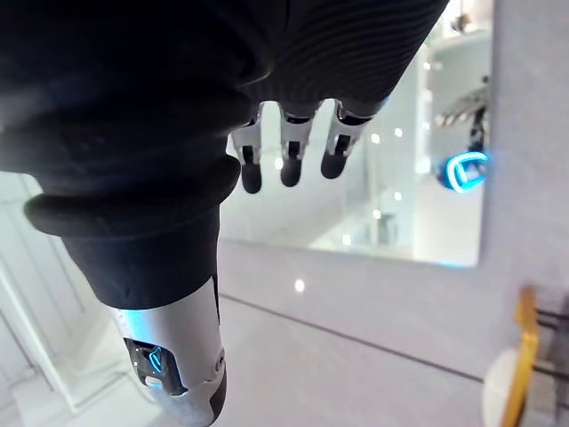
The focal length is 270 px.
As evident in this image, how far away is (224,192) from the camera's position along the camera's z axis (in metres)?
0.069

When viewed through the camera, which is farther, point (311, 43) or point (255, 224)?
point (255, 224)

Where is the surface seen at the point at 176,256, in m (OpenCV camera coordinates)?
(-0.025, 0.008, 0.067)

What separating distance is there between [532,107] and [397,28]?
383 mm

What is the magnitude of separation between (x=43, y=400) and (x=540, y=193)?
9.209ft

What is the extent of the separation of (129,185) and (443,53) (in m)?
0.454

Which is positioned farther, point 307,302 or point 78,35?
point 307,302

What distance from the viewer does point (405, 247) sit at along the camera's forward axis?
18.14 inches

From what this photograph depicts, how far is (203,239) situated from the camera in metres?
0.070

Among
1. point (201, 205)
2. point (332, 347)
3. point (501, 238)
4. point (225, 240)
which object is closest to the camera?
point (201, 205)

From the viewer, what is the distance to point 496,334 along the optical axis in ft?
1.363

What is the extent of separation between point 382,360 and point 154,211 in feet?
2.006

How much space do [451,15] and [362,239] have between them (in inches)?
13.75

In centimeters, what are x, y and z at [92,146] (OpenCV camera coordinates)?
(-3.1, -1.3, 4.5)

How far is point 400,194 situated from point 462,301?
19.9cm

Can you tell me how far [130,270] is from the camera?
0.064 metres

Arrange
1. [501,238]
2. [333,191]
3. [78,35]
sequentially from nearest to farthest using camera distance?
[78,35] → [501,238] → [333,191]

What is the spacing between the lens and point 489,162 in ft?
1.189

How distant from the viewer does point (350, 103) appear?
0.105 meters

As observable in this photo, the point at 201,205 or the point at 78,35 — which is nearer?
the point at 78,35

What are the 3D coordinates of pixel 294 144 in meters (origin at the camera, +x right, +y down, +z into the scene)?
(0.011, -0.046, 0.156)

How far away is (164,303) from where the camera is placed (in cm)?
7.1

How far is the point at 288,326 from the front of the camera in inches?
26.77
